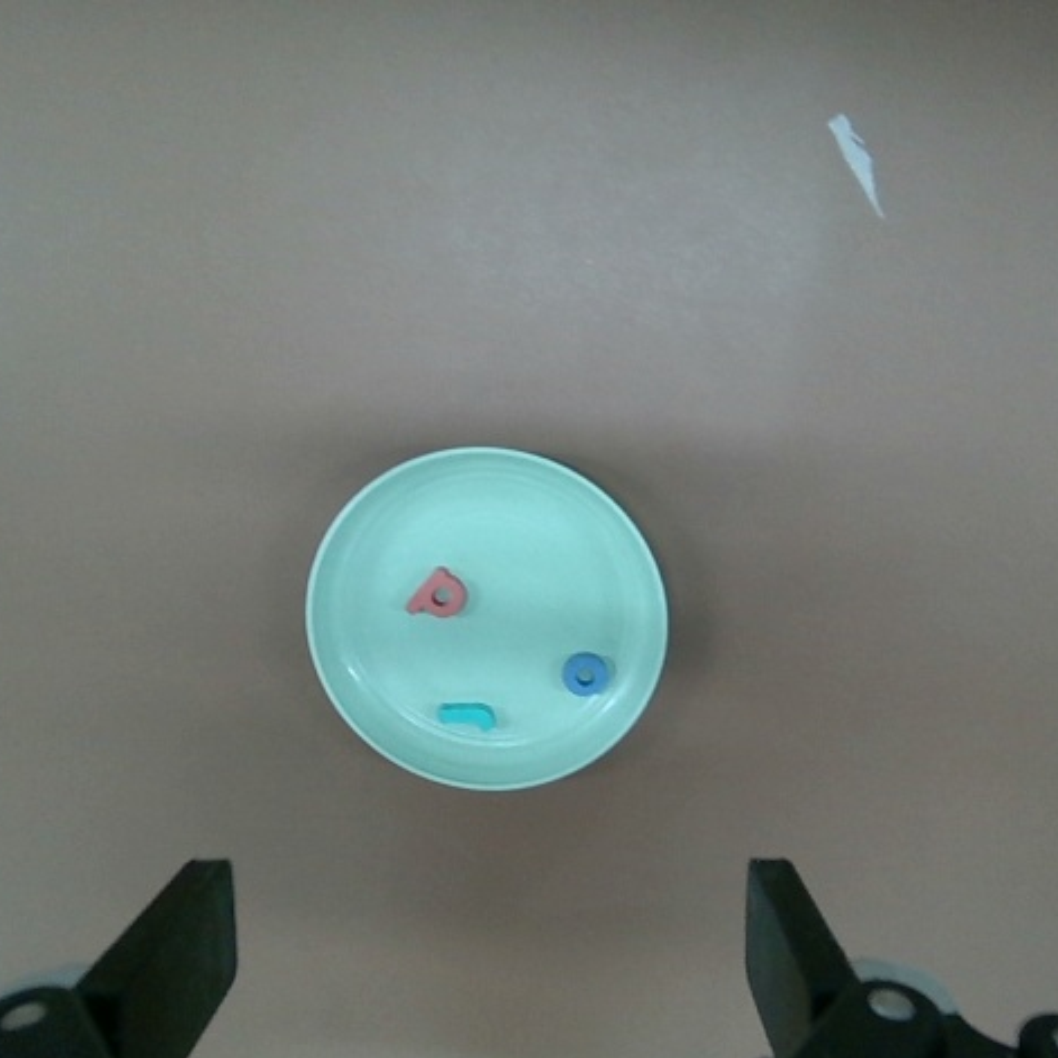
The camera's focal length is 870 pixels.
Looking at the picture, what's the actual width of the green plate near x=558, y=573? roughly 19.9 cm
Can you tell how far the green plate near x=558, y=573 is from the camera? roughly 49.4 cm
